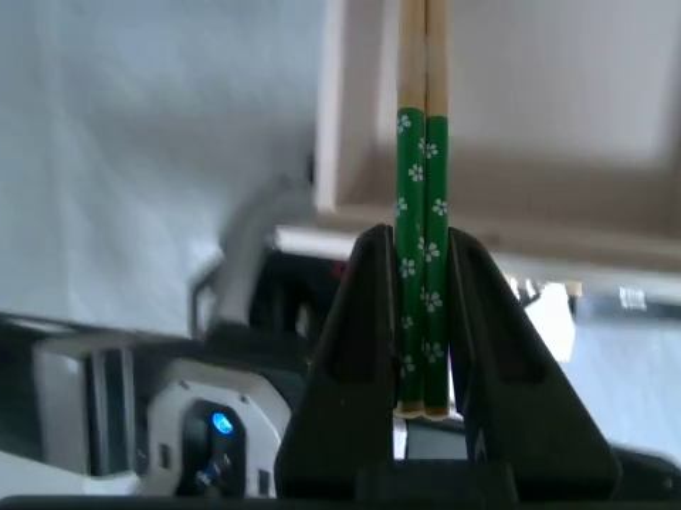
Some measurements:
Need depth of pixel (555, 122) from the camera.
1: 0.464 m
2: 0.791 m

1

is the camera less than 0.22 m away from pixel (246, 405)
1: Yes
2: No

2

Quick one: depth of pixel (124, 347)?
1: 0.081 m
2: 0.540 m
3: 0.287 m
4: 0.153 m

2

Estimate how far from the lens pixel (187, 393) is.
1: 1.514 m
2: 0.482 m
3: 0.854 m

2

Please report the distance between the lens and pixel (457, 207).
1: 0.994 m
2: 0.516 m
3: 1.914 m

2

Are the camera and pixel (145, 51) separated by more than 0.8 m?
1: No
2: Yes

2

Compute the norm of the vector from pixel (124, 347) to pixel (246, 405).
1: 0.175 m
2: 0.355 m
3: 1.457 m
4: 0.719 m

1

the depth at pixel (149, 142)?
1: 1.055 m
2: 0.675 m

1

